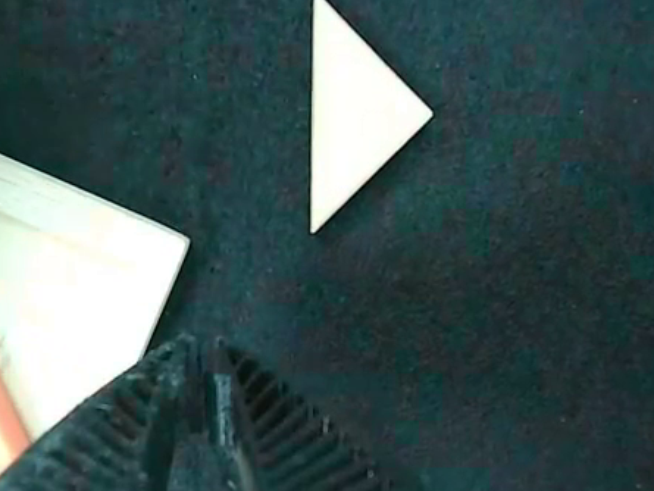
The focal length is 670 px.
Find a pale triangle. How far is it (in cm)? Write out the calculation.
Position in the image: (357, 110)
Endpoints: (310, 112), (432, 113)
Size in pixels = sqrt((432 - 310)^2 + (113 - 112)^2) = 122 px
Physical size ≈ 2.5 cm
Depth = focal length * physical size / size in pixels = 670 * 2.5 / 122 = 13.7 cm
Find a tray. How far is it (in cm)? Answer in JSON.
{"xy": [5, 191], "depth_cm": 14.6}
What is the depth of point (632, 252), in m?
0.148
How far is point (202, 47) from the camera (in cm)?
14.3
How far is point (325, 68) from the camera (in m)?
0.136
